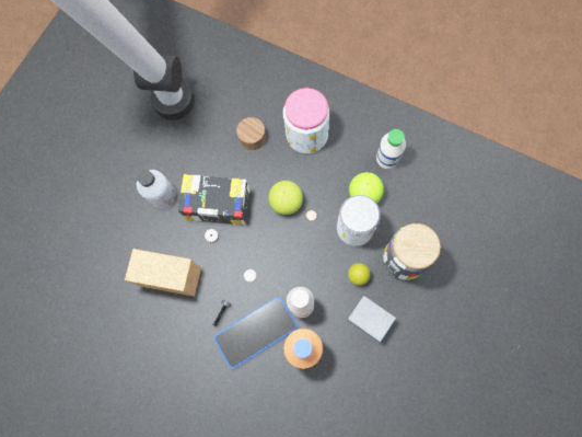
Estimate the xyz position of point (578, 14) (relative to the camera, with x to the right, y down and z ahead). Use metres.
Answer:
(1.121, -0.794, 1.931)

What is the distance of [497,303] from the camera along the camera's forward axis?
94.5cm

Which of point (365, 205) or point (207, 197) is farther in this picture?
point (207, 197)

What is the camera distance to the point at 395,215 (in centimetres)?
100.0

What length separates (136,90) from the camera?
1102 millimetres

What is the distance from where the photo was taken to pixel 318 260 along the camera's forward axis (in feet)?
3.226

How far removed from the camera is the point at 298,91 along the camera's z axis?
94.7 cm

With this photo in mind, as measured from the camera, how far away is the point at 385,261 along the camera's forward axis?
0.938 m

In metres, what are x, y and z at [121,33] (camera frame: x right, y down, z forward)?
(-0.253, -0.276, 0.751)

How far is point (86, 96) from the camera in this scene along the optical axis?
110.3cm

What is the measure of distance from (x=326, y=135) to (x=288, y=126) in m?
0.095

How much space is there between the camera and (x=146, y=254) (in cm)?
91.3

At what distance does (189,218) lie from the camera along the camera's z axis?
998 millimetres

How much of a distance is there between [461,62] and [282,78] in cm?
108.6

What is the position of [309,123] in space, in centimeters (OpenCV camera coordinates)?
(3.4, -17.8, 92.8)

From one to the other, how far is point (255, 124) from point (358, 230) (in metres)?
0.323

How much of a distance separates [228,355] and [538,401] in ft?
1.908

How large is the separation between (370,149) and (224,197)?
0.324 metres

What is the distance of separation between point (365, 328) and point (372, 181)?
0.917 feet
